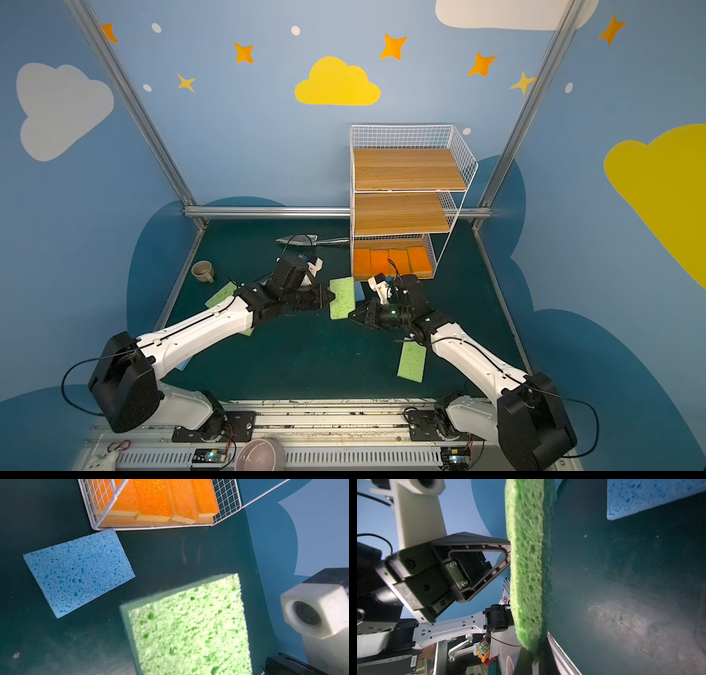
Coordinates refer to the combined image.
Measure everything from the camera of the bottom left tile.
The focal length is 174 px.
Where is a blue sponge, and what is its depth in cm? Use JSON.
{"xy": [77, 572], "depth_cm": 21.8}
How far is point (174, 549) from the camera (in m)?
0.339
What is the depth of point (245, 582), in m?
0.490
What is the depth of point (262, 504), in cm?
52.6
